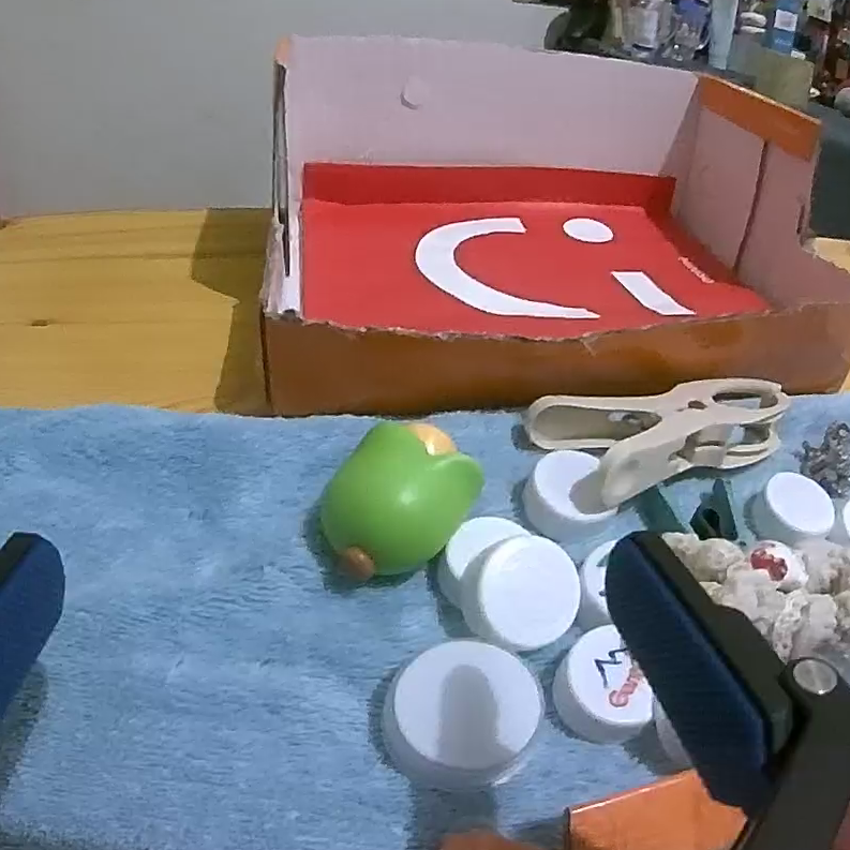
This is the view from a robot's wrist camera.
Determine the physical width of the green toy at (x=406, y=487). 4.6cm
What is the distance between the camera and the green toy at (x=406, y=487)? 16.8cm
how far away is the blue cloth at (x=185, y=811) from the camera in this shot 11.9cm
